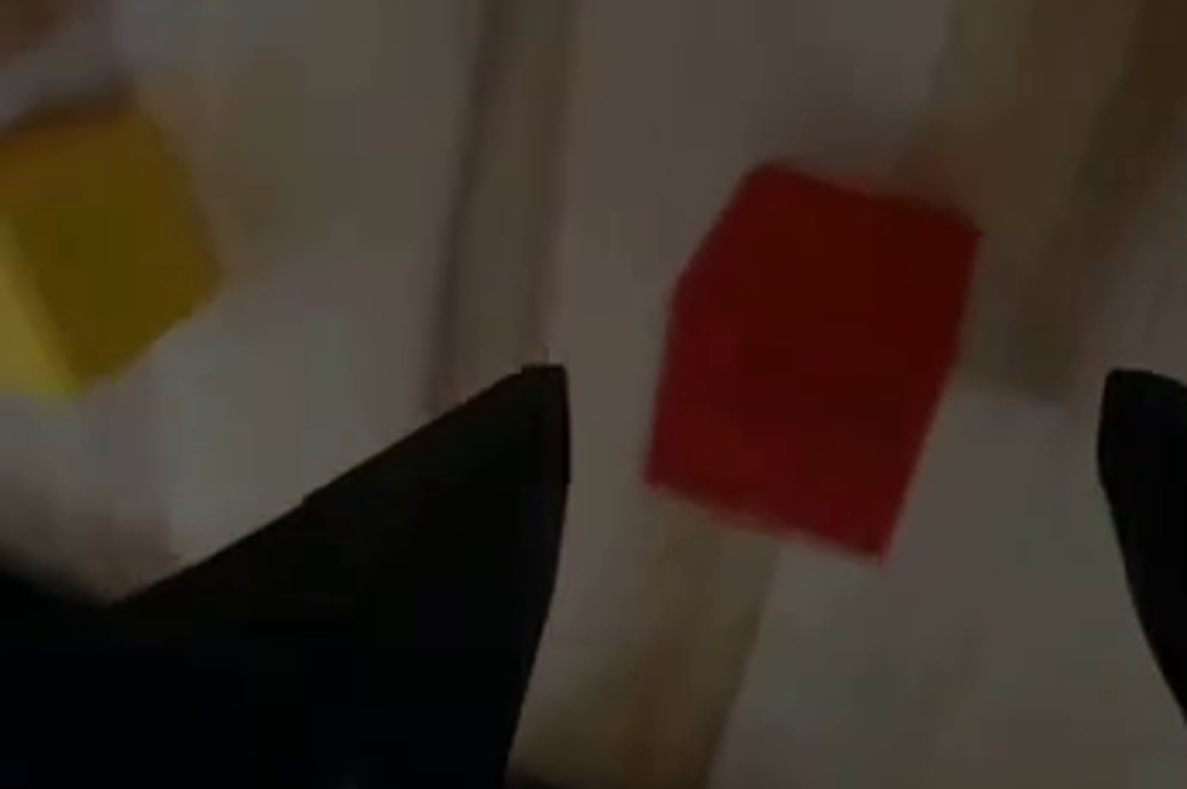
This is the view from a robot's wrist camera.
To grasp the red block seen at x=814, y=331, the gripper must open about 2.9 centimetres.
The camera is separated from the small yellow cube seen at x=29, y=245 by 15.1 centimetres.
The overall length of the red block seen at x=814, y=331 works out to 4.1 centimetres.
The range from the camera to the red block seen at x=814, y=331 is 11.8 centimetres.
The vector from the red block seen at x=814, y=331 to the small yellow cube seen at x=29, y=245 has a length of 11.1 centimetres.
